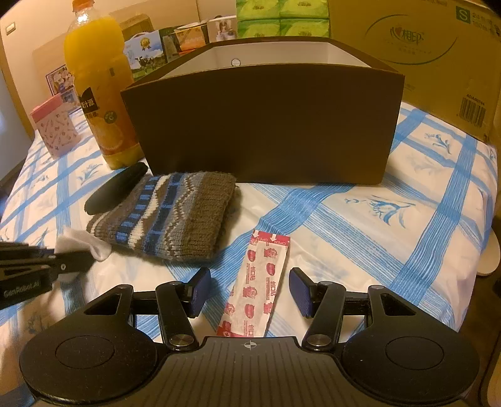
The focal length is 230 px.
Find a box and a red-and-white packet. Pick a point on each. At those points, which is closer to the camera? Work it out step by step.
Box: at (287, 109), depth: about 16.8 cm
Red-and-white packet: at (247, 308), depth: about 14.6 cm
Comparison: 14.6 < 16.8
Answer: red-and-white packet
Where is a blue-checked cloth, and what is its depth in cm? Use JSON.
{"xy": [413, 234], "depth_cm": 16.3}
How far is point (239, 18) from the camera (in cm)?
48.1
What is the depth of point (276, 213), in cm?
20.1
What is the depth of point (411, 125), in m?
0.302
